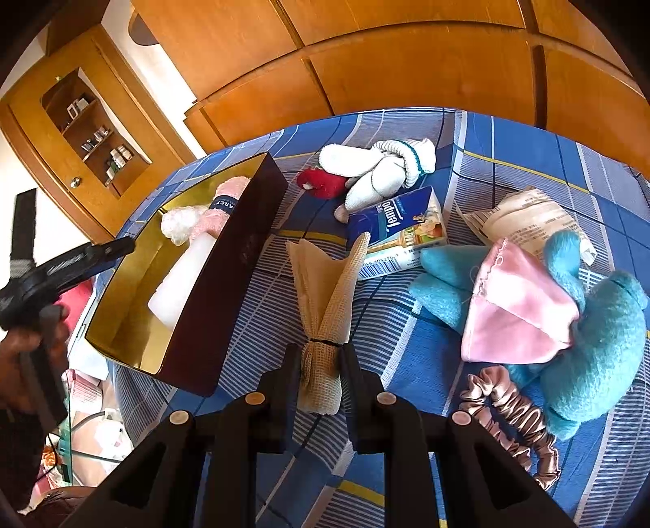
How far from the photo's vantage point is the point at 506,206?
0.451 ft

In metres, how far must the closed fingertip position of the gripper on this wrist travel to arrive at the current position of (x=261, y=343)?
0.069

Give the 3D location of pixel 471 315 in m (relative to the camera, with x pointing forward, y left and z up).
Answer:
(0.106, -0.074, -0.016)

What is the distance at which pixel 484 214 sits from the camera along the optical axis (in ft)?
0.482

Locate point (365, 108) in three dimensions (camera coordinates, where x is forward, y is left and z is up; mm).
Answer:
(362, -81, 314)

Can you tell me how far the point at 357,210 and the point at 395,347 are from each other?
0.121 meters

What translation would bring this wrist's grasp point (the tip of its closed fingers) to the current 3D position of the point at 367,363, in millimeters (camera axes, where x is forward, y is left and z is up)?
(9, -26, -10)

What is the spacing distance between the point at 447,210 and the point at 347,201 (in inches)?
3.41

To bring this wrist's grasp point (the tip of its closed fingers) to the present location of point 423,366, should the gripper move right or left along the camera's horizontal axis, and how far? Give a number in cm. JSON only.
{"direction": "right", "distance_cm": 5.8}

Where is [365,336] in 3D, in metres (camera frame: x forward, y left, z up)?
(0.149, -0.028, -0.032)

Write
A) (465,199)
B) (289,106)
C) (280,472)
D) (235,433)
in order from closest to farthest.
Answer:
(235,433)
(280,472)
(465,199)
(289,106)

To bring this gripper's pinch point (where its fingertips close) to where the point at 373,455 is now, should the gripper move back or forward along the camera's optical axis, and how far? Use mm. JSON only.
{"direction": "back", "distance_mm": 26}

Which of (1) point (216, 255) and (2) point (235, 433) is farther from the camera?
(1) point (216, 255)

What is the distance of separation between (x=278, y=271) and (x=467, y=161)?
225mm

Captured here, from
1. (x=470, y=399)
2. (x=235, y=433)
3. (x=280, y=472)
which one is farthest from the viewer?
(x=280, y=472)

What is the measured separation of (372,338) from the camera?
14.5cm

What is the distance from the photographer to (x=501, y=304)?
0.292ft

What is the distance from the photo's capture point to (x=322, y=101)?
1.276 feet

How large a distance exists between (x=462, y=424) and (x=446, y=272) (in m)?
0.084

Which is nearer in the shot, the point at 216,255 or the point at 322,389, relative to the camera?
the point at 322,389

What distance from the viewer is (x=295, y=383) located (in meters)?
0.097

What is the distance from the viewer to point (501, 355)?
0.310 ft

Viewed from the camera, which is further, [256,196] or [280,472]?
[256,196]

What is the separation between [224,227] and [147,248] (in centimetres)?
28.2

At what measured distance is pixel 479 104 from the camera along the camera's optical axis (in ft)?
0.805

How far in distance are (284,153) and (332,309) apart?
341 mm

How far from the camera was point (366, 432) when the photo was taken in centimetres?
6.8
